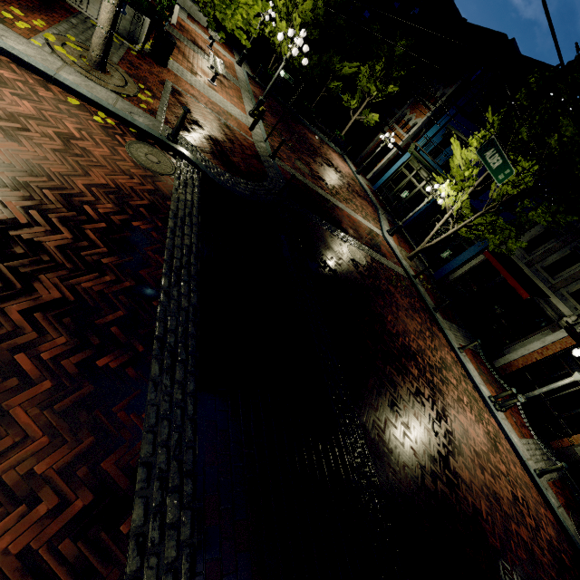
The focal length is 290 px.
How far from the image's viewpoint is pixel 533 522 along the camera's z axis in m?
7.26

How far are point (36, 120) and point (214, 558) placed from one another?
6.70 m

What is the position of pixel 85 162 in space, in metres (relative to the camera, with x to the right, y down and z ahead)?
(-3.46, -2.16, 4.91)

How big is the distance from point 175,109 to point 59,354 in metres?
7.91

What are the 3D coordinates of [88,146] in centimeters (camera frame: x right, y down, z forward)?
(-361, -257, 520)

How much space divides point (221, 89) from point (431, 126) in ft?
58.9

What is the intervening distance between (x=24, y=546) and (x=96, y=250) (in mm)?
3156

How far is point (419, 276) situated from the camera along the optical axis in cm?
1510

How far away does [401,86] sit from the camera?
1011 inches

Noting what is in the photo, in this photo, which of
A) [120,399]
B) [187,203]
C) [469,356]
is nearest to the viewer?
[120,399]

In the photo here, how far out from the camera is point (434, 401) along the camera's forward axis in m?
7.85

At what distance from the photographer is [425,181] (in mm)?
20344

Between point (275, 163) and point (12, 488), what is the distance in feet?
36.2

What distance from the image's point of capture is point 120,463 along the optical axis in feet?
9.12

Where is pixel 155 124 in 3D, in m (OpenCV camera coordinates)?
(-3.22, -3.96, 6.95)

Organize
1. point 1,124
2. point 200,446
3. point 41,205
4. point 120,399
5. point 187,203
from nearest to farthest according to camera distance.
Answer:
point 120,399 → point 200,446 → point 41,205 → point 1,124 → point 187,203

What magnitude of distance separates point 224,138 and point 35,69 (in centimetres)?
476

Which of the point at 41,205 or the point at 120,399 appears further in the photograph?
the point at 41,205

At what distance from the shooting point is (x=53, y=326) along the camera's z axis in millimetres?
3119

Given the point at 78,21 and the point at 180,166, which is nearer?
the point at 180,166

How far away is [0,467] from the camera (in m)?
2.29

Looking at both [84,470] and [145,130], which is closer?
[84,470]

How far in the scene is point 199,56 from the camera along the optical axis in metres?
13.7
